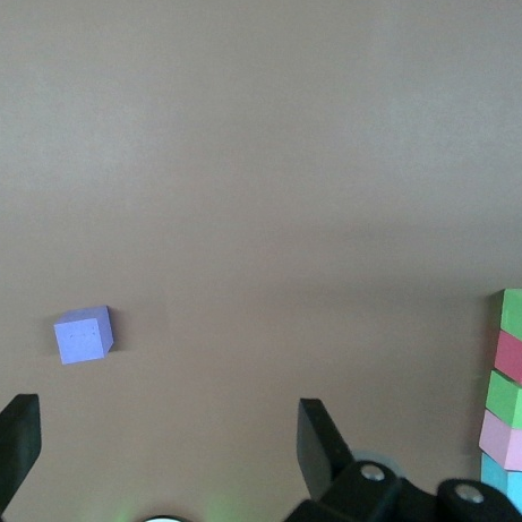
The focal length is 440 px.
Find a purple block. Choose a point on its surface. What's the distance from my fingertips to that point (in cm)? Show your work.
Where the fingertips would meet: at (169, 421), depth: about 16.4 cm
Purple block: at (82, 336), depth: about 60.6 cm
Ahead = object depth - fingertip depth = 60.6 - 16.4 = 44.2 cm
Right of the fingertips: about -14.9 cm
Down from the fingertips: about 5.1 cm
Straight-line distance = sqrt(ahead^2 + right^2 + down^2) = sqrt(44.2^2 + (-14.9)^2 + 5.1^2) = 46.9 cm
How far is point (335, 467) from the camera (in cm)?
11.5
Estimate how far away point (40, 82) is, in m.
0.603
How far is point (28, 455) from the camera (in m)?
0.140
